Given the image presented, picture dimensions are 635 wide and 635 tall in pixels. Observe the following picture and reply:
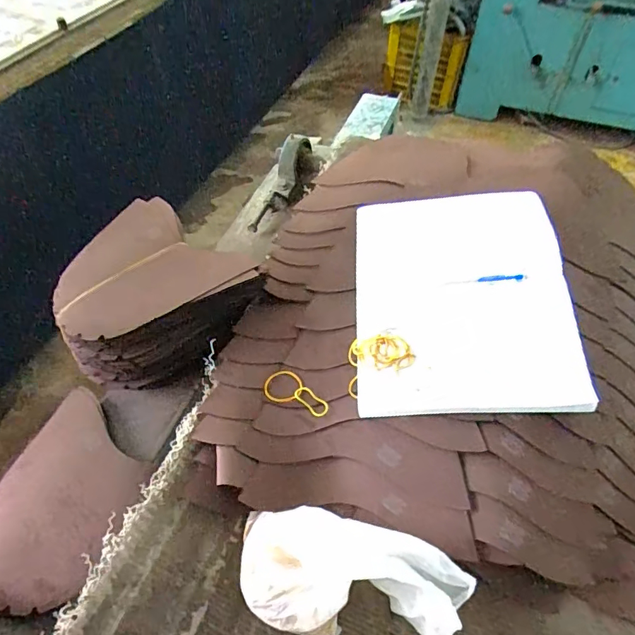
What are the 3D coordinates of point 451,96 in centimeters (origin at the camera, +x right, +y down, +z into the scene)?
(64.0, -106.2, 234.6)

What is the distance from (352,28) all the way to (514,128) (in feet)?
2.914

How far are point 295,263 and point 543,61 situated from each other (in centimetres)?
205.0

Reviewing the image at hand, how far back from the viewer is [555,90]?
87.93 inches

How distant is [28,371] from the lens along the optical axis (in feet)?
4.434

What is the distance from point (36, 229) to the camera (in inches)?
44.09

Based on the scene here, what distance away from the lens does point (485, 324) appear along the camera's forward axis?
0.574 meters

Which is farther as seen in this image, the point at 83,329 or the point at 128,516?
the point at 83,329

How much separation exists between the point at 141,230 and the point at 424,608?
1.991ft

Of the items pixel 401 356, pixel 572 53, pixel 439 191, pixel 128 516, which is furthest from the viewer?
pixel 572 53

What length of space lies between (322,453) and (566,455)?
0.266m

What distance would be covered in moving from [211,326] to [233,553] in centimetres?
27.6

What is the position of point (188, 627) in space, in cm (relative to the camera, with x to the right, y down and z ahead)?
(-13.1, 31.4, 46.2)

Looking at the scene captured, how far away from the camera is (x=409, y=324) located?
0.591 m

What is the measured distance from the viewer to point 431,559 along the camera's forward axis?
1.534ft

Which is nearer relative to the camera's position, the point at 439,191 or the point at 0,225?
the point at 439,191

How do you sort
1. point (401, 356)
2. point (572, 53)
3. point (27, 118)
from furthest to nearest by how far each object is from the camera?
1. point (572, 53)
2. point (27, 118)
3. point (401, 356)

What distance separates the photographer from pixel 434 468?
1.699ft

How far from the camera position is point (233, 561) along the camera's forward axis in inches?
19.85

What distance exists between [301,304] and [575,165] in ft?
1.423

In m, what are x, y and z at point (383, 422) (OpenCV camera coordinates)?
(0.077, 0.123, 0.550)

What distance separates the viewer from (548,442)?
517mm

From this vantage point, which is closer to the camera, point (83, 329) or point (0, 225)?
point (83, 329)
